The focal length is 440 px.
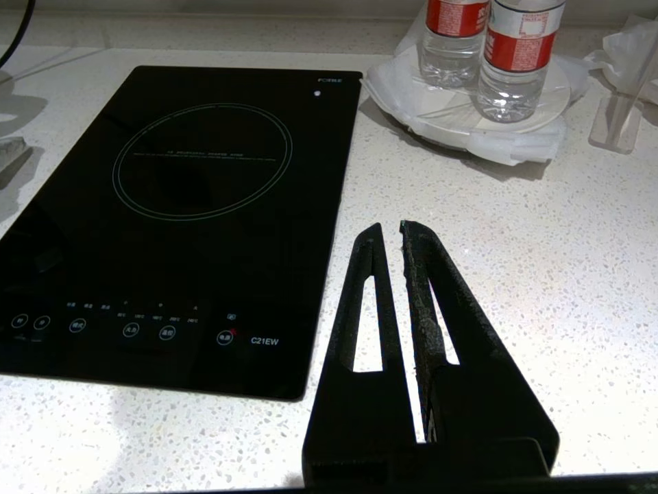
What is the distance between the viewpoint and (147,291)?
1.262ft

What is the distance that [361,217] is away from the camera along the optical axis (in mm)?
419

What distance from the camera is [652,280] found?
13.93 inches

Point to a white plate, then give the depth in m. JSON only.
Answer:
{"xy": [541, 116], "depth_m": 0.443}

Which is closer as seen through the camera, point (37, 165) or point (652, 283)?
point (652, 283)

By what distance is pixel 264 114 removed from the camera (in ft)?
1.729

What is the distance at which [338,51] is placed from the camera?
60.2cm

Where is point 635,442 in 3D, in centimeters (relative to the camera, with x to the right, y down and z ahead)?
(20.7, 13.2, 27.9)

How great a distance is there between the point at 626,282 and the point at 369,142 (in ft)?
0.940

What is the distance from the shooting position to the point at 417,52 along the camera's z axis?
0.525 m

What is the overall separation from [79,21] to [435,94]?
0.519 meters

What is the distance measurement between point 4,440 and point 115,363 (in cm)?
8.2

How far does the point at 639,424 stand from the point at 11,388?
45.3cm

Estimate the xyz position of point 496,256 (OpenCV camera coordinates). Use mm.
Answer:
(149, 8, 381)

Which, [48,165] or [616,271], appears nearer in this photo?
[616,271]

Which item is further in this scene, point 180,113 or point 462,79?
point 180,113

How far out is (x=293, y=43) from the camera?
60.8 cm

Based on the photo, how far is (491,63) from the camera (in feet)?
1.344
